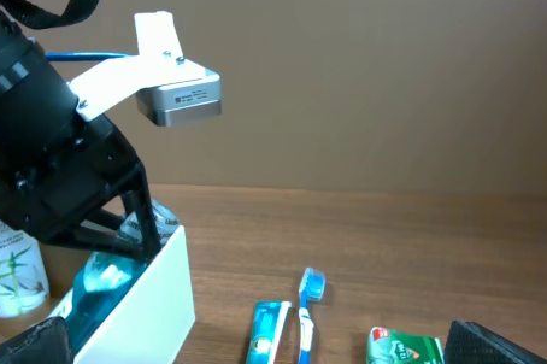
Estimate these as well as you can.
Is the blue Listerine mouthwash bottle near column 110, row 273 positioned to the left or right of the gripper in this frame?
Left.

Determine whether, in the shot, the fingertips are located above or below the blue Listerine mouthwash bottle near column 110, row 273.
Below.

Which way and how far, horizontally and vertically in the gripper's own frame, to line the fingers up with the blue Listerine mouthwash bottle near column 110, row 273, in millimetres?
Left by 103 millimetres; down by 80 millimetres.

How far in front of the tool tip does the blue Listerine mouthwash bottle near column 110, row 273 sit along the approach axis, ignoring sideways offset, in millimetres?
136 millimetres.

